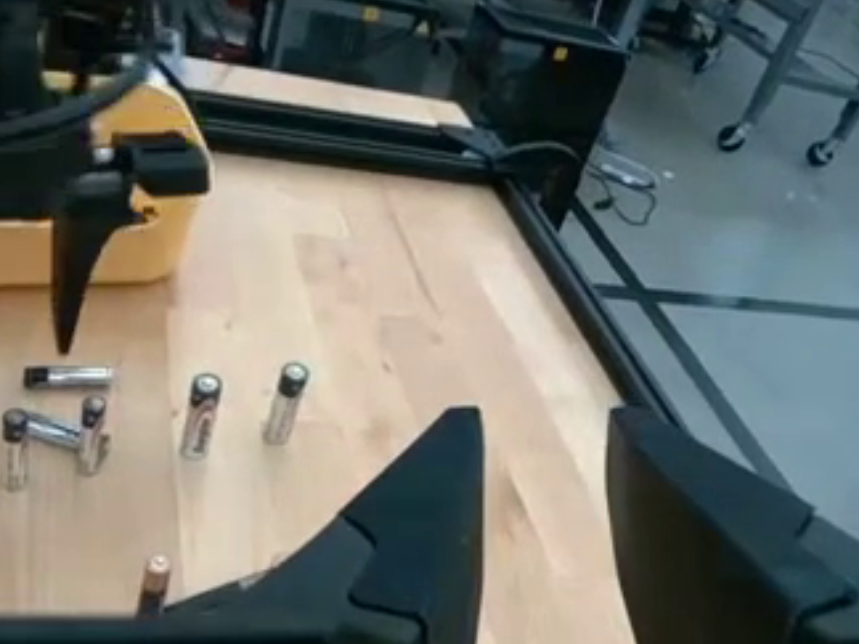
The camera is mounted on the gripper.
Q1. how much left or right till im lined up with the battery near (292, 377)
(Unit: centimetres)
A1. 10.0 centimetres to the left

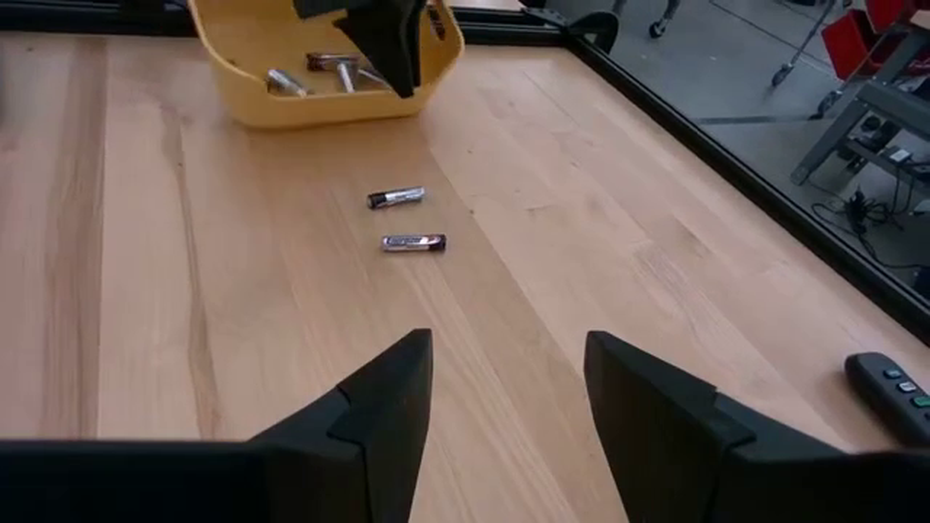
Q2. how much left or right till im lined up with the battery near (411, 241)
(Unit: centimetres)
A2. 4.8 centimetres to the left

